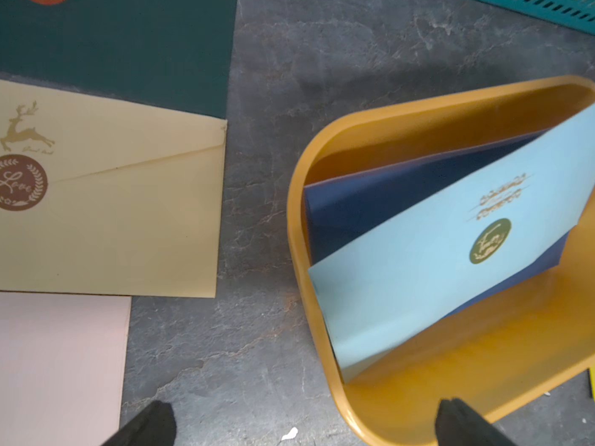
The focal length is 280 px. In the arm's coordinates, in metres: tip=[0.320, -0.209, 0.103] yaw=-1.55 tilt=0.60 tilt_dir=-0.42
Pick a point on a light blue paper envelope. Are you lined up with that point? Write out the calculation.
Light blue paper envelope: pixel (398, 277)
Going straight down, the gripper lands at: (264, 342)
Error right in the picture ≈ 0.058 m
Error up in the picture ≈ 0.040 m
Picture right, in the arm's axes = (cos(yaw), sin(yaw)) = (cos(-1.55), sin(-1.55)) = (0.021, -1.000)
Picture up, in the arm's axes = (-sin(yaw), cos(yaw)) = (1.000, 0.021)
Move = error right × picture right + error up × picture up = 0.058 × (0.021, -1.000) + 0.040 × (1.000, 0.021) = (0.041, -0.057) m
New position = tip + move = (0.320, -0.209) + (0.041, -0.057) = (0.361, -0.266) m
Distance to move = √(0.041² + (-0.057)²) = 0.070 m
Lined up (within 0.02 m)? 0.070 ≥ 0.02, so no
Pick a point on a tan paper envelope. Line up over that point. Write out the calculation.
Tan paper envelope: pixel (102, 219)
Going straight down, the gripper lands at: (264, 342)
Error right in the picture ≈ -0.095 m
Error up in the picture ≈ 0.072 m
Picture right, in the arm's axes = (cos(yaw), sin(yaw)) = (cos(-1.55), sin(-1.55)) = (0.021, -1.000)
Picture up, in the arm's axes = (-sin(yaw), cos(yaw)) = (1.000, 0.021)
Move = error right × picture right + error up × picture up = -0.095 × (0.021, -1.000) + 0.072 × (1.000, 0.021) = (0.070, 0.097) m
New position = tip + move = (0.320, -0.209) + (0.070, 0.097) = (0.390, -0.112) m
Distance to move = √(0.070² + 0.097²) = 0.120 m
Lined up already (within 0.02 m)? 0.120 ≥ 0.02, so no
